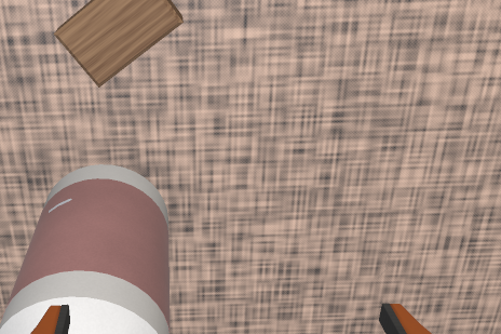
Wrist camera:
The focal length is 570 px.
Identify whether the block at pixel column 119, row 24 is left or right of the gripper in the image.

The answer is left.

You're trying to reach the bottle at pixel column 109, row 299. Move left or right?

Confirmed: left.

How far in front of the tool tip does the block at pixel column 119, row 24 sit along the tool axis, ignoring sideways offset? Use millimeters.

Roughly 114mm ahead of the tips.

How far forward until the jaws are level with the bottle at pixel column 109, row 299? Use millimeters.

Close to 35mm.

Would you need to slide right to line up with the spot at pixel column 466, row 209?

Yep

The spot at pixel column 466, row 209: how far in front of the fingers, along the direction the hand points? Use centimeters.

Roughly 13cm.

